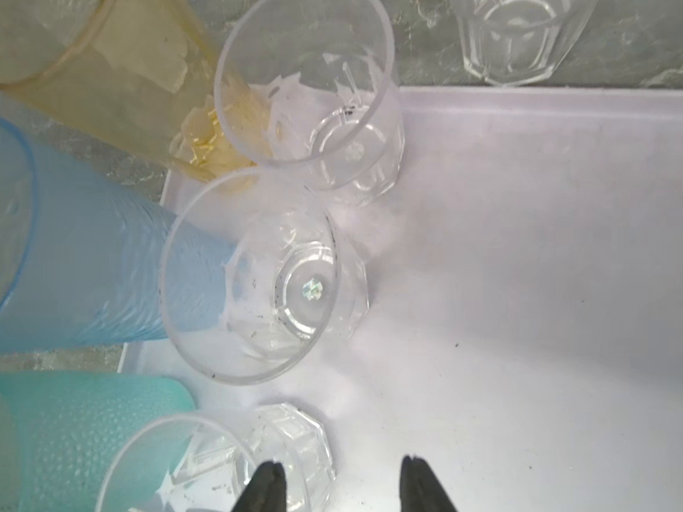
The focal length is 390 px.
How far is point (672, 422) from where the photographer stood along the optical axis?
0.585ft

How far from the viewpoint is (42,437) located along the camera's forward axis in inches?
6.01

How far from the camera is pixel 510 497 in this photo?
0.19 m

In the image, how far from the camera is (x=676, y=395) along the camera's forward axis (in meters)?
0.18

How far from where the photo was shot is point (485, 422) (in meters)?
0.20

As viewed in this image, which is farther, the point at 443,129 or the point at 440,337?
the point at 443,129

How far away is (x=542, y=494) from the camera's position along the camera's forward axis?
7.41 inches

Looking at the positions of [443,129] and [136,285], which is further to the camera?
[443,129]

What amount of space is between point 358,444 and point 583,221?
6.52 inches

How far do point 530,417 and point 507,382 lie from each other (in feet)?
0.06

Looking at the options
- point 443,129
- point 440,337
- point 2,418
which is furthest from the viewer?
point 443,129

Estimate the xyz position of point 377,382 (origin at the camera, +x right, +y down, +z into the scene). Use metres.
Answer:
(0.020, 0.068, 0.221)

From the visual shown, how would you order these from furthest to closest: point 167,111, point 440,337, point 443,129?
point 443,129
point 440,337
point 167,111

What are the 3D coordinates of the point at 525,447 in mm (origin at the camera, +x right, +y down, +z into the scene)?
(92, 89, 194)

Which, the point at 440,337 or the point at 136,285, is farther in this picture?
the point at 440,337

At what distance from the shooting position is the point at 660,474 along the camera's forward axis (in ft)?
0.58

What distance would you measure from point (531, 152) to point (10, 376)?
0.891ft

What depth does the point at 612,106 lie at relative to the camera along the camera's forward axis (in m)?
0.20

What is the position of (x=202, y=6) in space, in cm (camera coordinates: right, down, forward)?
(-11.5, -19.3, 32.1)

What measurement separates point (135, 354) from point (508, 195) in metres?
0.26

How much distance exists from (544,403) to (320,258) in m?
0.14

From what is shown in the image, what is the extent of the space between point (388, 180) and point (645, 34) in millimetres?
157

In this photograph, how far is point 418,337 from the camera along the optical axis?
21.9 centimetres
